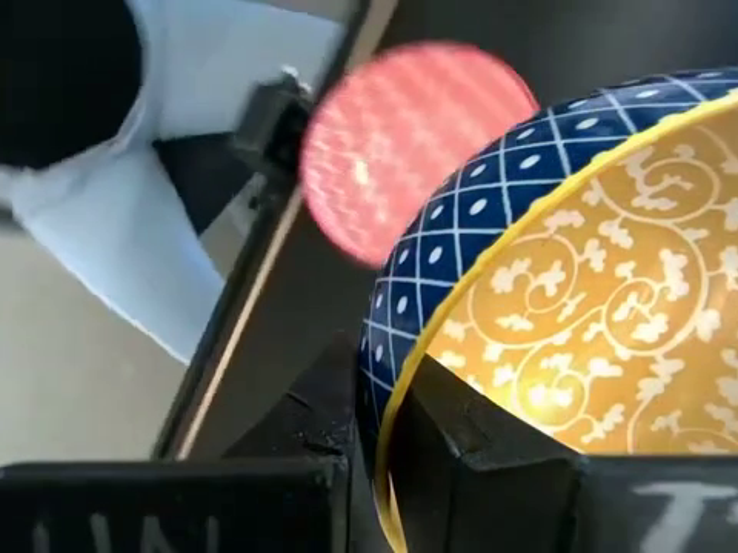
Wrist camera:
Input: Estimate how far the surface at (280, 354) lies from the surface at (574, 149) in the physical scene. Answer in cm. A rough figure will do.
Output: Approximately 25 cm.
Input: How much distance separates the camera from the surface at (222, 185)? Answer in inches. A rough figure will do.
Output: Roughly 29 in from the viewpoint.
